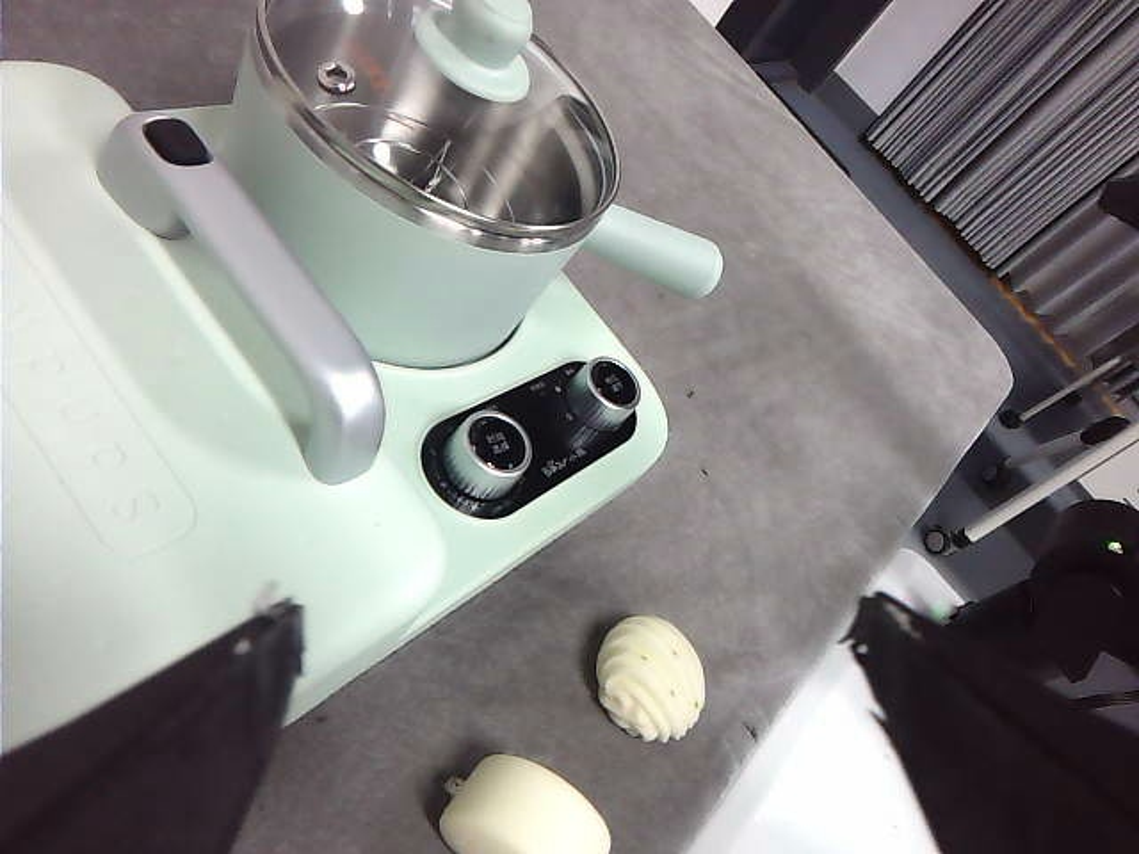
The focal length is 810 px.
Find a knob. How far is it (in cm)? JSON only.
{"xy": [488, 452], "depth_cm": 33.0}
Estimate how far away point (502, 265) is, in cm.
32.1
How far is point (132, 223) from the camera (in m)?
0.28
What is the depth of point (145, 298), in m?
0.27
